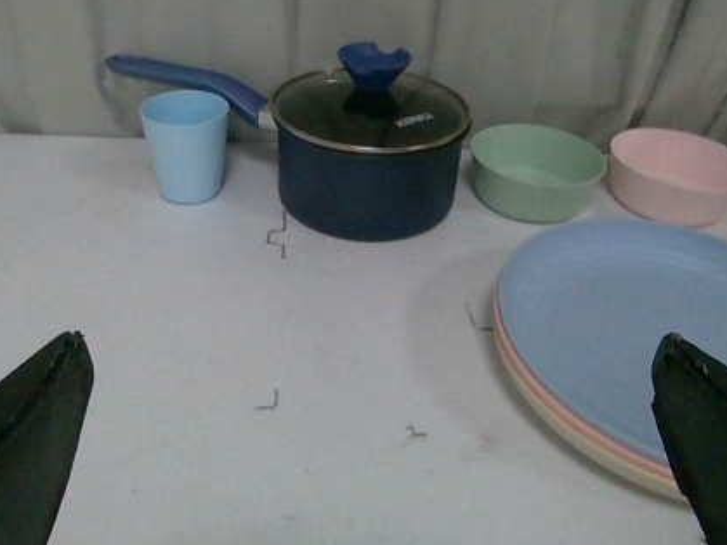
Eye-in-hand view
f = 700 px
How far would my fingertips travel in a straight line to get to the dark blue lidded saucepan seen at (368,158)? 435 mm
